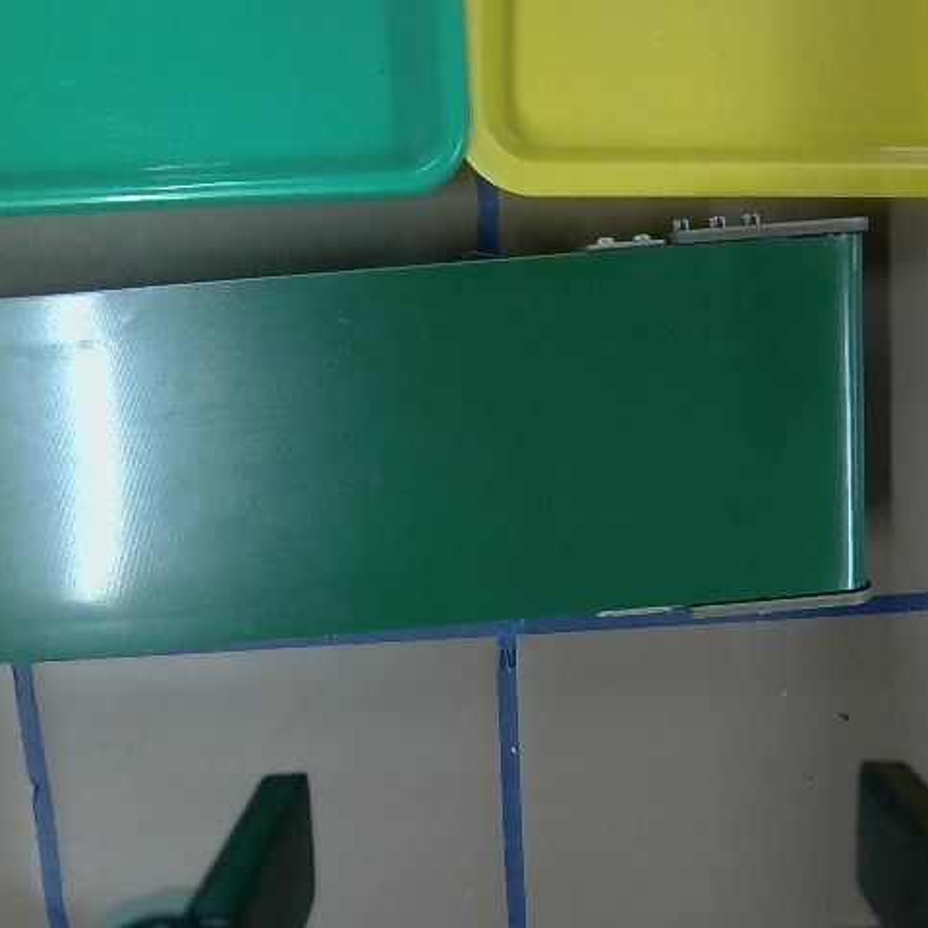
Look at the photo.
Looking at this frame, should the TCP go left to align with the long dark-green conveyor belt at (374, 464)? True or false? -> true
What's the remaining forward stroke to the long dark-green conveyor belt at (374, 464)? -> 0.215 m
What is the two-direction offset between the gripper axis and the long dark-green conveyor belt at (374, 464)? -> 0.070 m to the left, 0.038 m up
